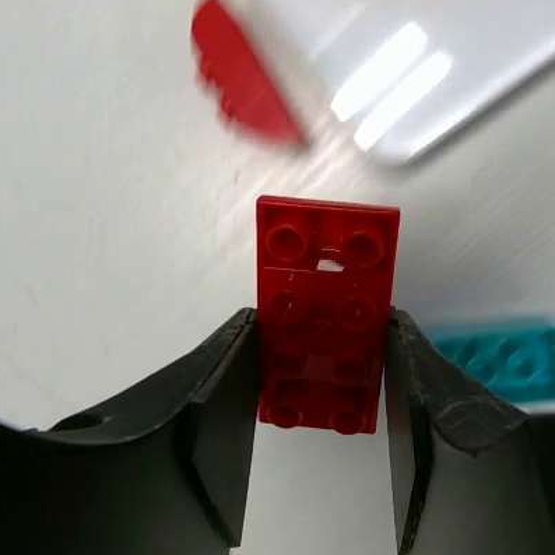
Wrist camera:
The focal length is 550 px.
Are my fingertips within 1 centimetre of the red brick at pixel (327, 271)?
No
